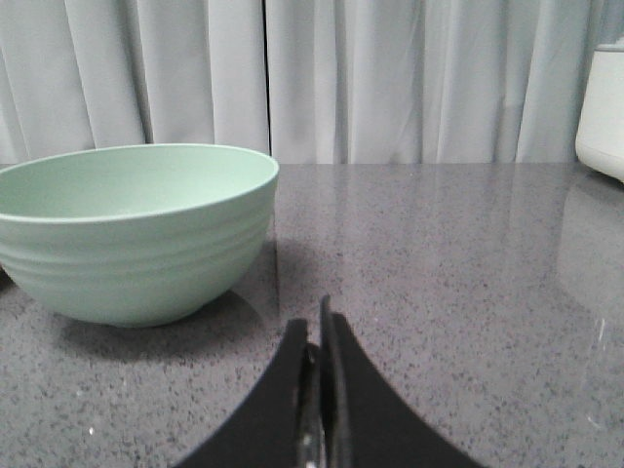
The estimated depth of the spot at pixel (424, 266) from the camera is 39.9 centimeters.
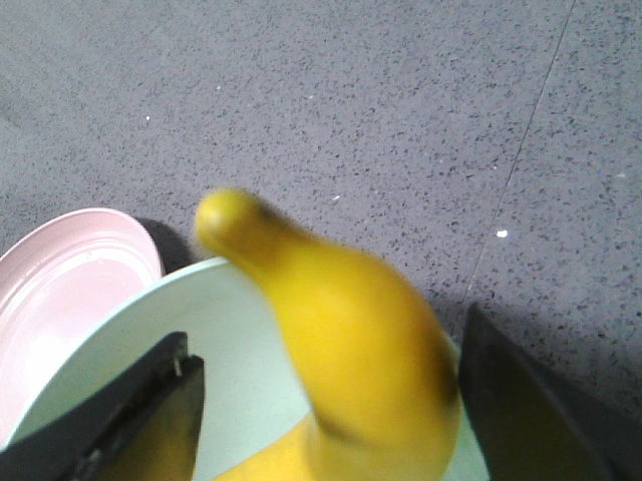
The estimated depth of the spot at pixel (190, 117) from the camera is 39.1 centimeters.
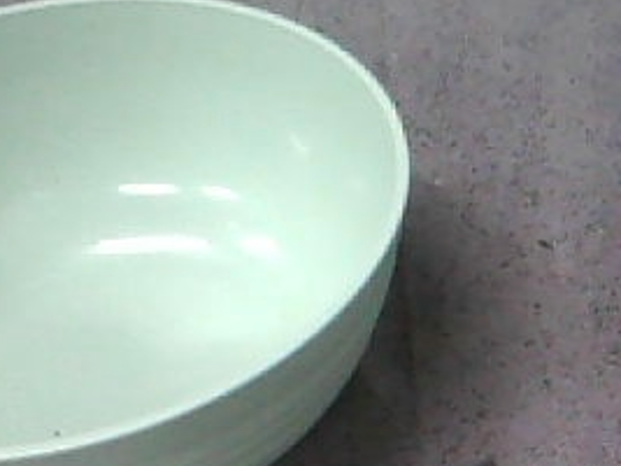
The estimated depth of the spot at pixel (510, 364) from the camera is 38.6 centimeters.
